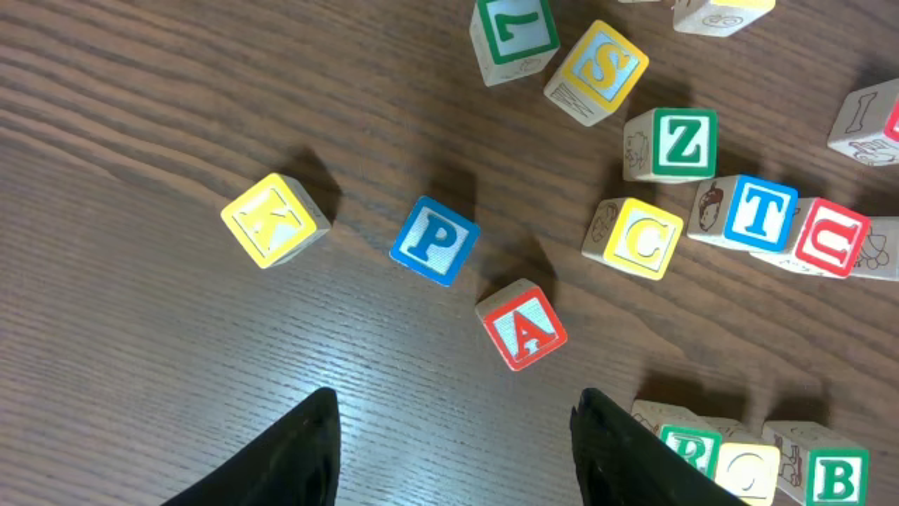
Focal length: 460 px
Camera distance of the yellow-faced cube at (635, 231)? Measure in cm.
Seen from the camera, the yellow-faced cube at (635, 231) lies at a depth of 20.1cm.

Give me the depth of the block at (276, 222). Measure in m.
In this image, the depth of the block at (276, 222) is roughly 0.192m.

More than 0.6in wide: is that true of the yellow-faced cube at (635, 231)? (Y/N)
Y.

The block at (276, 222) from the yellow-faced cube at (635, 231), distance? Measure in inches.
Between the block at (276, 222) and the yellow-faced cube at (635, 231), the distance is 6.1in.

